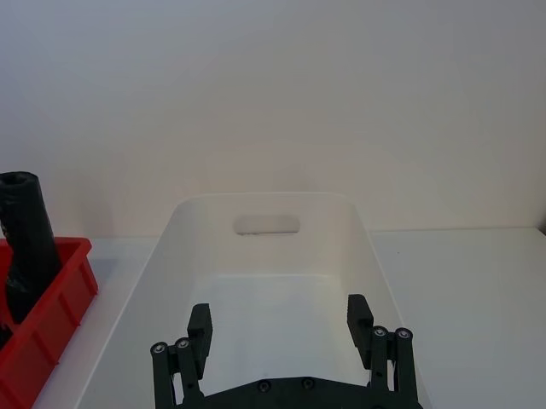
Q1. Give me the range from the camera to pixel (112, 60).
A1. Roughly 0.385 m.

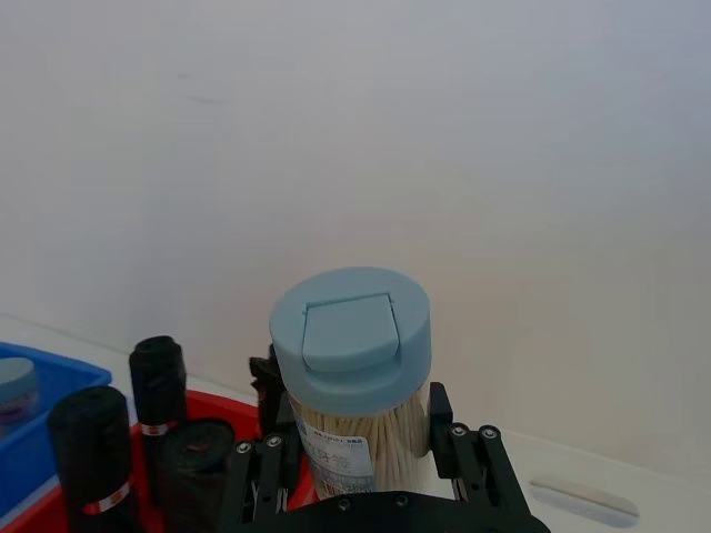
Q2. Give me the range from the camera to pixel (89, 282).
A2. Roughly 0.614 m.

